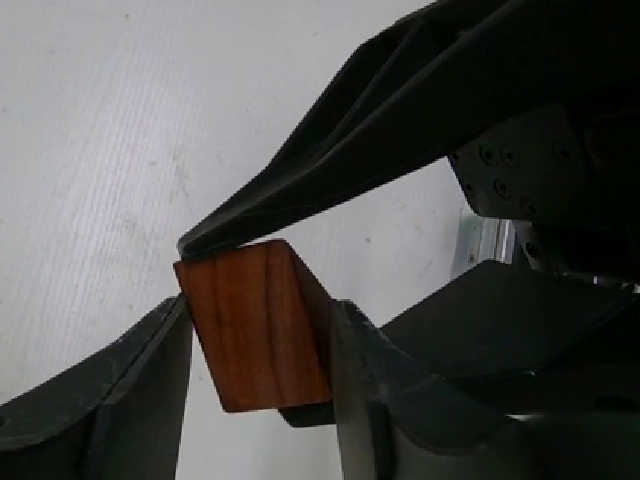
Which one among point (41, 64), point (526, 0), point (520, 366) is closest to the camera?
point (526, 0)

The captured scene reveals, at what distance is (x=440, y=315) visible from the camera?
161mm

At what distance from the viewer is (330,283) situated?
47.1 cm

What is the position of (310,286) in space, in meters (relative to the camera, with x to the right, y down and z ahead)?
(-0.002, 0.011, 0.145)

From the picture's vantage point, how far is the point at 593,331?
0.413 ft

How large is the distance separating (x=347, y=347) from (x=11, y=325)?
1.244ft

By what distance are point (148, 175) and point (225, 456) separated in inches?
8.66

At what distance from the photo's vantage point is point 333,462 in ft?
1.444

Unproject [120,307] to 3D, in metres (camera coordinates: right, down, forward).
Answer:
(-0.147, 0.050, 0.431)

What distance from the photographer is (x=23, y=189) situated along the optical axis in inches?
17.04

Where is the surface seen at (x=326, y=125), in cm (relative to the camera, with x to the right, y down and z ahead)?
(0.1, -3.0, 15.6)

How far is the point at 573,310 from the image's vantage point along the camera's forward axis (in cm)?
13.5

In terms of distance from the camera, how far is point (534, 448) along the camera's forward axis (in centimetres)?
3.5

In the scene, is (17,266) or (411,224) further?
(411,224)

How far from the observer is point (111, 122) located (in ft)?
1.509

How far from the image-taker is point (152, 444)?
3.89 inches

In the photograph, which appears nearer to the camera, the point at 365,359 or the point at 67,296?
the point at 365,359

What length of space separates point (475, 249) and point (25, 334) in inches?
13.94

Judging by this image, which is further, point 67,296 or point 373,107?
point 67,296

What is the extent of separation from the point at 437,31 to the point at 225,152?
0.348 metres

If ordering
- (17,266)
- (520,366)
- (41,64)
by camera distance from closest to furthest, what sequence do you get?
1. (520,366)
2. (17,266)
3. (41,64)

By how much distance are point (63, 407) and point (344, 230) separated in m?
0.409

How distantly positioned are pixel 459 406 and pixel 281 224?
6.7cm
